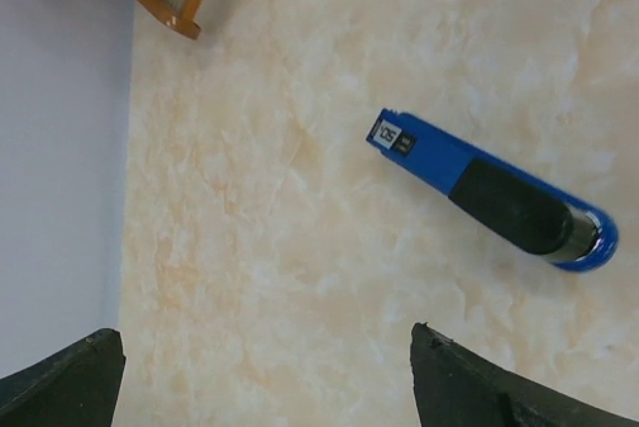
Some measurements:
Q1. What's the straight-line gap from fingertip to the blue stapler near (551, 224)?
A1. approx. 15.5 centimeters

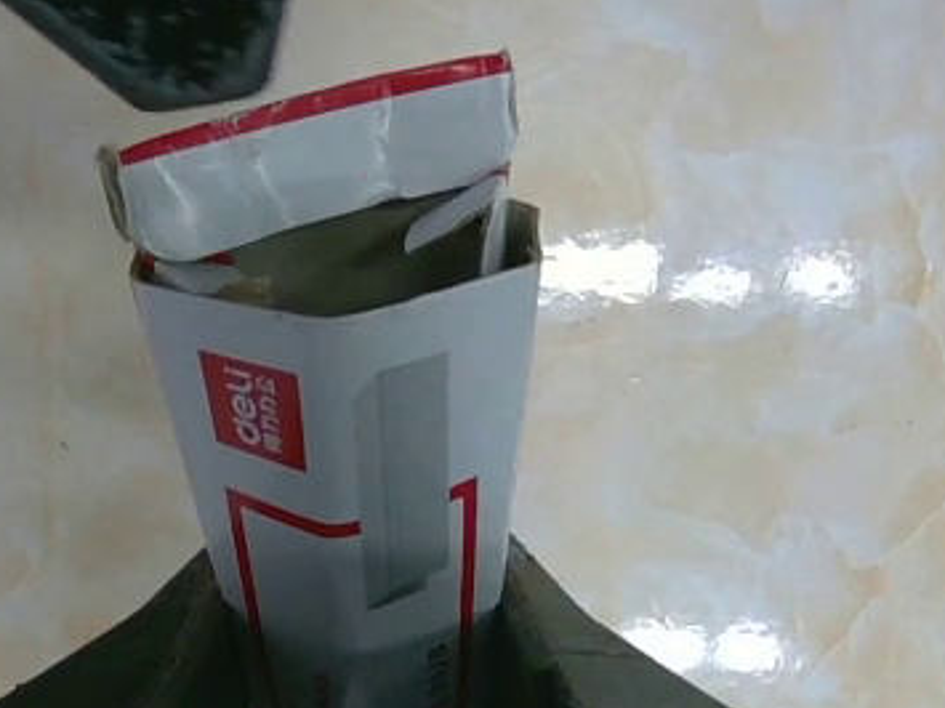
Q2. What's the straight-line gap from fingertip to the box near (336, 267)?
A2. approx. 7.0 centimeters

